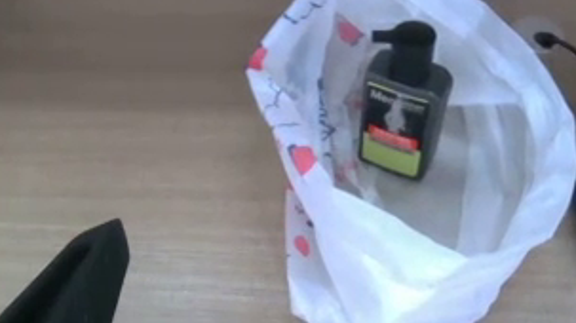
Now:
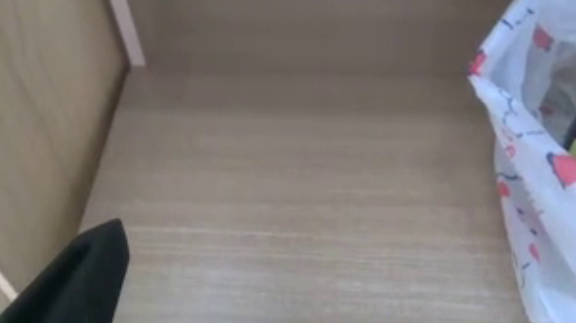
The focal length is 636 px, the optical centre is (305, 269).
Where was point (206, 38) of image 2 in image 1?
[42, 36]
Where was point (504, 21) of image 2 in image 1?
[286, 16]
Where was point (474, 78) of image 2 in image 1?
[251, 72]
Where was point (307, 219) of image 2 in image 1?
[100, 212]
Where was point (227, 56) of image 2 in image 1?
[59, 53]
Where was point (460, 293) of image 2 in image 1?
[235, 284]
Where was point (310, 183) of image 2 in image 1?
[112, 177]
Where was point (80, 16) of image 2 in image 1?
out of view
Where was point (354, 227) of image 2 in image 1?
[145, 220]
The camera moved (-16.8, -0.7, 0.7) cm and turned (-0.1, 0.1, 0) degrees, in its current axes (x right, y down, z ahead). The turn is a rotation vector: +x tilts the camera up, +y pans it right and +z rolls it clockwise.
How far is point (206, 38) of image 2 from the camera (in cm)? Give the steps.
Match in image 1: (42, 36)
Lens distortion: small
With the camera's turn undone = (42, 36) rotated by (0.1, -0.1, 0) degrees = (41, 35)
Shift in x = 41 − 206 = -165 px
Pixels from centre = 41 − 305 = -264 px
Depth = (focal length × move right − pixels from centre × move ahead) ÷ shift = (636 × (-16.8) − (-264) × 0.7) ÷ (-165) = (-10684.8 − (-184.8)) ÷ (-165) = -10500 ÷ (-165) = 63.6 cm
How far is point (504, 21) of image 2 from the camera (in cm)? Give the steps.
Match in image 1: (286, 16)
Lens distortion: small
With the camera's turn undone = (286, 16) rotated by (0.1, -0.1, 0) degrees = (285, 15)
Shift in x = 285 − 504 = -219 px
Pixels from centre = 285 − 305 = -20 px
Depth = (focal length × move right − pixels from centre × move ahead) ÷ shift = (636 × (-16.8) − (-20) × 0.7) ÷ (-219) = (-10684.8 − (-14)) ÷ (-219) = -10670.8 ÷ (-219) = 48.7 cm
